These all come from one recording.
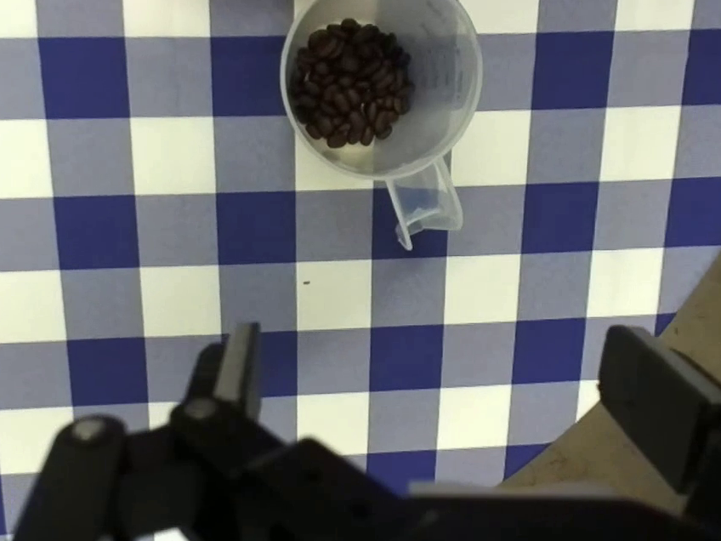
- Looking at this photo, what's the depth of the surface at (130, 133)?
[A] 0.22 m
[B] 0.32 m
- [B]
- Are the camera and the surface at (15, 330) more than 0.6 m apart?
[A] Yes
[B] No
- [B]
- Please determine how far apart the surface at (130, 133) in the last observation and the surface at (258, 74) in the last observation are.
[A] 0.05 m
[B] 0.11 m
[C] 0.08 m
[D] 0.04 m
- [C]
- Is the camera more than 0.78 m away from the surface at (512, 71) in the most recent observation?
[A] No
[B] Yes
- [A]
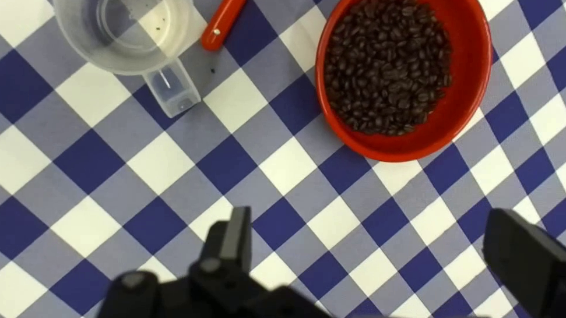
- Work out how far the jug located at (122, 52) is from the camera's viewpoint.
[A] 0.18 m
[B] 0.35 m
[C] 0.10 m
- [B]
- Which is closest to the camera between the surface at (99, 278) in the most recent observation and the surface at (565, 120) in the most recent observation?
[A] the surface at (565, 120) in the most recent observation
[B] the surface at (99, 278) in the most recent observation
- [B]
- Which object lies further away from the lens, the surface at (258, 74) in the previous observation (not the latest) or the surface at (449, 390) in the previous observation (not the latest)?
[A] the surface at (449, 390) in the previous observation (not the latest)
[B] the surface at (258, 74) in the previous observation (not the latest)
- [A]
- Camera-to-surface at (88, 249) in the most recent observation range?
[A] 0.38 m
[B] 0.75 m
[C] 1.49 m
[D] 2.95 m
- [A]
